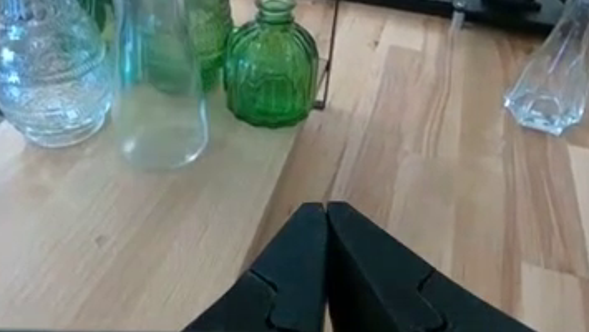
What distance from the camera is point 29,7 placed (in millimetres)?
291

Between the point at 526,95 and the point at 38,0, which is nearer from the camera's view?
the point at 38,0

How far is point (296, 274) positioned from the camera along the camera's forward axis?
0.241 ft

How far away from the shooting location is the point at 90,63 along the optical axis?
0.327 metres

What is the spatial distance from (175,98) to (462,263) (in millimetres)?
212

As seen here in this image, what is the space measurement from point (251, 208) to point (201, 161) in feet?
0.169

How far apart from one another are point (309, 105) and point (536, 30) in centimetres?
35.4

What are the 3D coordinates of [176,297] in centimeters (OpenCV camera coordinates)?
(-5.9, 6.6, 27.2)

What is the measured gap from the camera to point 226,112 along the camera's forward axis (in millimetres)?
386

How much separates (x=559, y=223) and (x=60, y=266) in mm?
330

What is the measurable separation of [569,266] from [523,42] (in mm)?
319

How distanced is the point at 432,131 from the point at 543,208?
108mm

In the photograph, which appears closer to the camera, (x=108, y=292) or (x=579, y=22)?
(x=108, y=292)

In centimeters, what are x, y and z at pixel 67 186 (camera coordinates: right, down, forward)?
(-13.8, 1.2, 32.2)

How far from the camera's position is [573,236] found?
0.381m

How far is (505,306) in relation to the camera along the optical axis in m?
0.335

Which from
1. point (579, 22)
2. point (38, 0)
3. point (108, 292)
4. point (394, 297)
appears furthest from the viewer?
point (579, 22)

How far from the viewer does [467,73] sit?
0.537 meters

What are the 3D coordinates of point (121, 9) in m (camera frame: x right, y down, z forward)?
(-0.091, -0.082, 0.276)

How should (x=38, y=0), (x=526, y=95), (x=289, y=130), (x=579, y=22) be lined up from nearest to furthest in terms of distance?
(x=38, y=0)
(x=289, y=130)
(x=579, y=22)
(x=526, y=95)

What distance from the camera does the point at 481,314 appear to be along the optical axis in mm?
65

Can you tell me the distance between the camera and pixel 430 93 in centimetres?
50.7

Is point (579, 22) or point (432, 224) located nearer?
point (432, 224)
